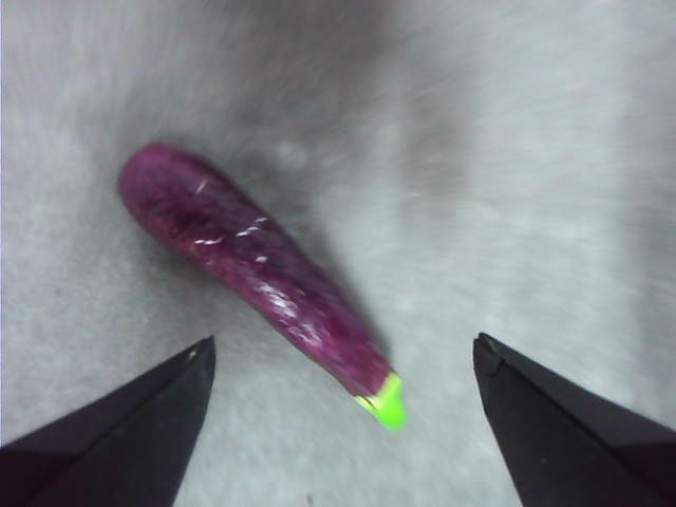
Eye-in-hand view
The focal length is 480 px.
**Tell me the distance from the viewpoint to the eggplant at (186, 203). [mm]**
203 mm

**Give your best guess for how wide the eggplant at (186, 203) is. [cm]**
3.4 cm

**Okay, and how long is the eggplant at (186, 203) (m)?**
0.163 m

